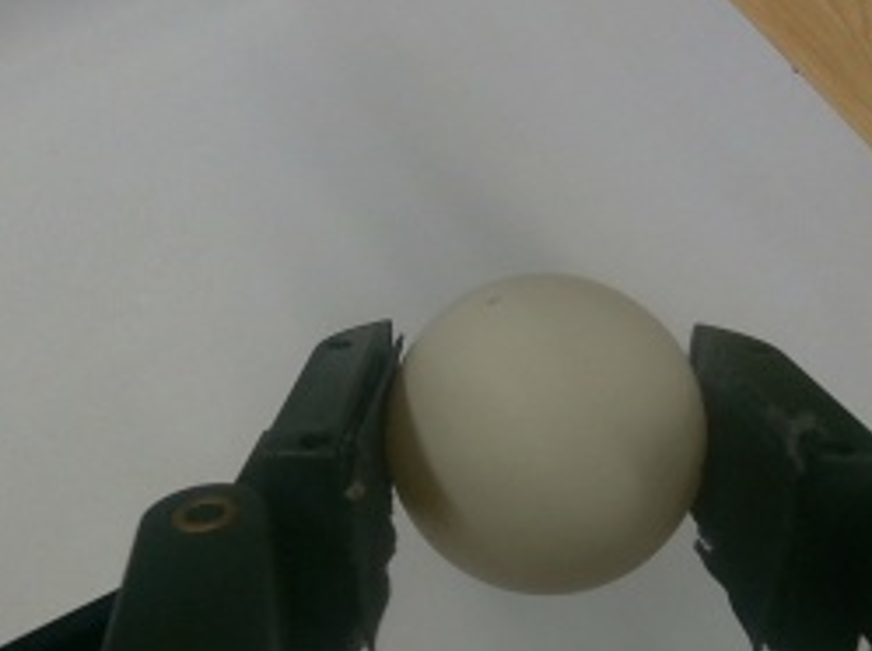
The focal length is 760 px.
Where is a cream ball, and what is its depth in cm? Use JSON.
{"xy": [541, 432], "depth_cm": 8.2}
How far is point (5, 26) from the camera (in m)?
0.29
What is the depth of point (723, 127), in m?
0.33
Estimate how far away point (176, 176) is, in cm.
28.5
